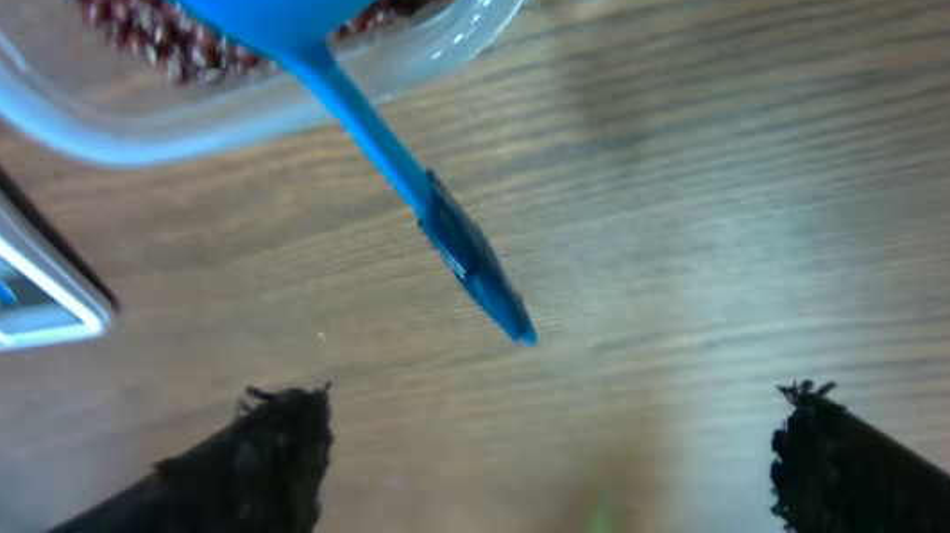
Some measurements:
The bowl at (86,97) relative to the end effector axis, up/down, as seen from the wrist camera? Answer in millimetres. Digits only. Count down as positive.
-34

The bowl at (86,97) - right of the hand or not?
No.

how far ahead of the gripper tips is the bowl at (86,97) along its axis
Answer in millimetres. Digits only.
82

